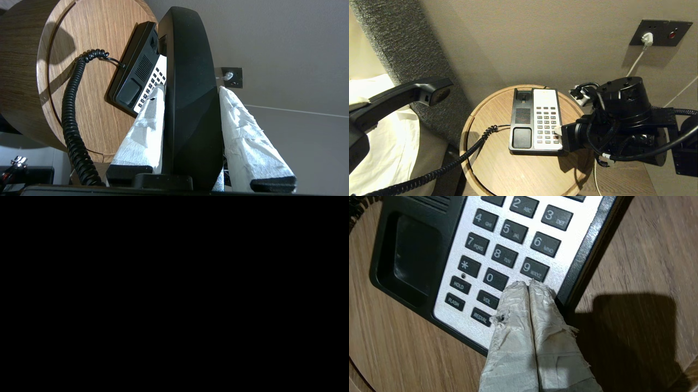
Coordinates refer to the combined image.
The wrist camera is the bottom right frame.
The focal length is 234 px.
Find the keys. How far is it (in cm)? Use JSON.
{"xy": [506, 232], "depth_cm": 13.5}
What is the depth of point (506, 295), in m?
0.11
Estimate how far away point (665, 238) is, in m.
0.14
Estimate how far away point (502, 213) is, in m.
0.14
